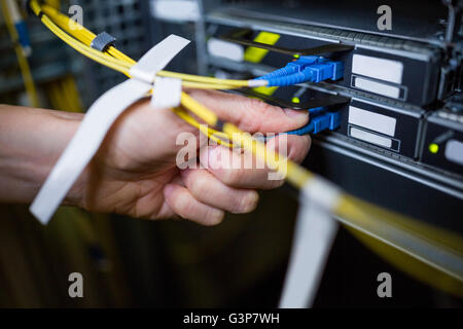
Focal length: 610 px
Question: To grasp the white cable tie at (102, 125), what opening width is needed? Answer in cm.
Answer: 1.6

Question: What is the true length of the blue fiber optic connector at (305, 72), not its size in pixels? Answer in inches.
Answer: 2.2

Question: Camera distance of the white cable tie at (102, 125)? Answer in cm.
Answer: 36.8

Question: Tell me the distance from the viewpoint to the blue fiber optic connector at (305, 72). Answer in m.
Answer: 0.388

